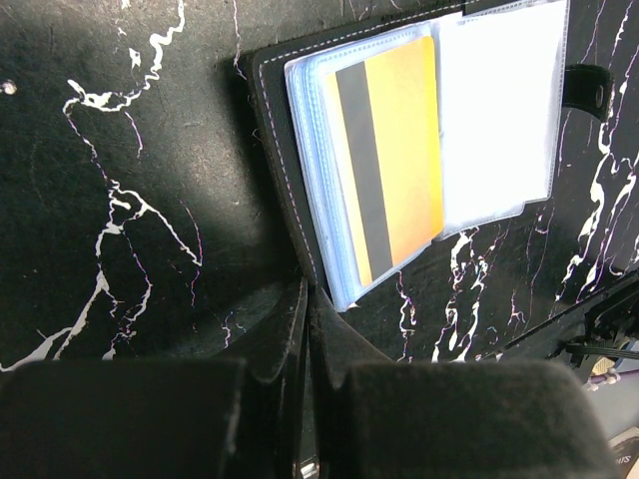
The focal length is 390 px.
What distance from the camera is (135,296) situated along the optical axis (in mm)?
135

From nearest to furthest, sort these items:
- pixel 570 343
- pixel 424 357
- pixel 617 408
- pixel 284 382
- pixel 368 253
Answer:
1. pixel 284 382
2. pixel 368 253
3. pixel 424 357
4. pixel 570 343
5. pixel 617 408

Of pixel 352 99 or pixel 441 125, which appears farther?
pixel 441 125

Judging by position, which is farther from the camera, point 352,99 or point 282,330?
point 352,99

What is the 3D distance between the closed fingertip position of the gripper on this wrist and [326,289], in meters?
0.008

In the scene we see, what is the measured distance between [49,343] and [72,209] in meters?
0.047

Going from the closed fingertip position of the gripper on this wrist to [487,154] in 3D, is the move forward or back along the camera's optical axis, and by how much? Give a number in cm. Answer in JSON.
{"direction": "forward", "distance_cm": 2.3}

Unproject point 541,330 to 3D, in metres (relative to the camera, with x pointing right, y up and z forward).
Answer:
(0.188, -0.073, 0.318)

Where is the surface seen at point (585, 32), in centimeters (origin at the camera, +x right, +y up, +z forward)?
(14.2, 10.9, 20.1)

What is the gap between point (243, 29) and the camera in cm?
11.9

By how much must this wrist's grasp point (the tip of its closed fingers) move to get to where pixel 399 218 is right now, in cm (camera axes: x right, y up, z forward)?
(3.7, 2.9, 0.8)

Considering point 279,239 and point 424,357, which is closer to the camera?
point 279,239

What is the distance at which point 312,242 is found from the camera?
0.457ft

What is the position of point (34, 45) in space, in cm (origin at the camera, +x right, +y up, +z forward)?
(-6.9, 4.9, 9.7)

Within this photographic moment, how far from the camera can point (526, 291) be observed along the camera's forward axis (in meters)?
0.277

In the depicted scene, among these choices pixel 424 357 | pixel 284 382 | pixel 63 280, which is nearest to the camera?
pixel 284 382

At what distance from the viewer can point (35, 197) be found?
10.9 cm

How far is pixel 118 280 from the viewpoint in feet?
0.425

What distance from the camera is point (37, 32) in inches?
3.78

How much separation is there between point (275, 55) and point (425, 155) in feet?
0.238

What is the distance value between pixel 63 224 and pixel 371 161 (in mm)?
101

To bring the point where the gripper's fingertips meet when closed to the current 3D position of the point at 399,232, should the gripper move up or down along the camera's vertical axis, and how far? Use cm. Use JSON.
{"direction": "up", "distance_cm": 2.3}

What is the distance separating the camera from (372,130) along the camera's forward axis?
0.134m

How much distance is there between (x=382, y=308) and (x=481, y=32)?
0.131m

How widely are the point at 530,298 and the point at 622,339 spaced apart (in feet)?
0.638

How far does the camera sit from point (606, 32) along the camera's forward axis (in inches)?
8.22

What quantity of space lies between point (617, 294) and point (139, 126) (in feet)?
1.443
